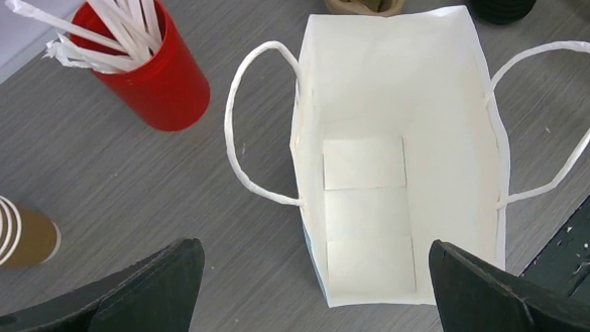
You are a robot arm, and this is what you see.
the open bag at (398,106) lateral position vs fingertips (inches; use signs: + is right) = 4
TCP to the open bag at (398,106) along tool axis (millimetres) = 276
